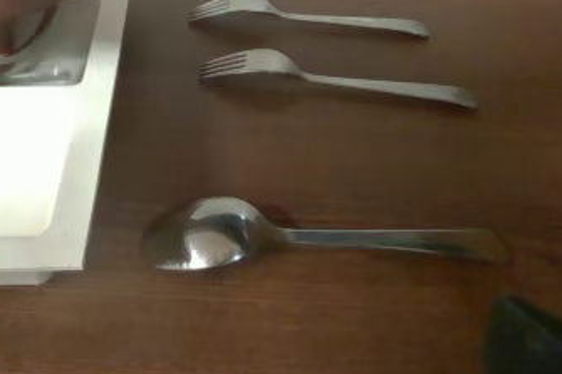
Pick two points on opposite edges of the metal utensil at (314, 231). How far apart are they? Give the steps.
Real size ≈ 16.5 cm
Edges: (143, 235), (453, 229)
Apparent size = sqrt((453 - 143)^2 + (235 - 229)^2) = 310 px
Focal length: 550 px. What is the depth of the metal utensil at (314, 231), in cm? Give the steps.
Distance = focal length * real size / apparent size = 550 * 16.5 / 310 = 29.3 cm
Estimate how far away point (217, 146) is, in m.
0.336
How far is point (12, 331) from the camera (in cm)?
24.5
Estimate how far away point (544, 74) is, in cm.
39.6
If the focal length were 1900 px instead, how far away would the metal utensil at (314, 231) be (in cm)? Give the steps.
Distance = focal length * real size / apparent size = 1900 * 16.5 / 310 = 101.1 cm
